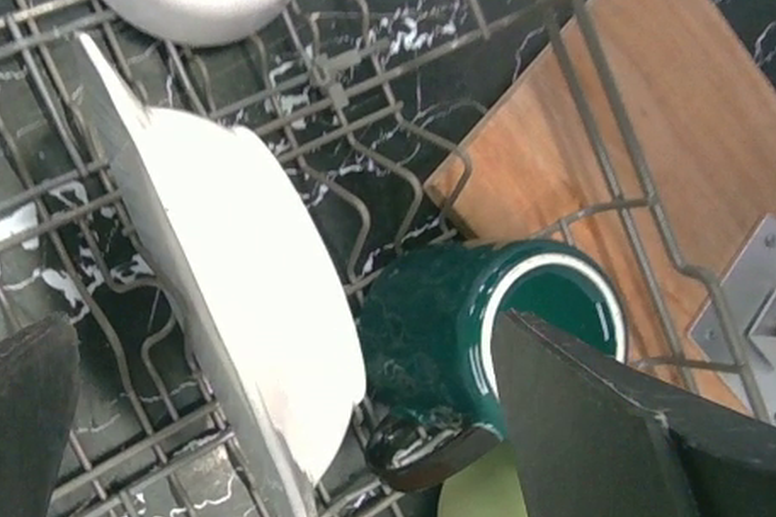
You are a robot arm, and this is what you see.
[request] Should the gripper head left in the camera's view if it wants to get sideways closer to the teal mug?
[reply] no
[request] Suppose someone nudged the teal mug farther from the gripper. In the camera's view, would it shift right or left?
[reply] right
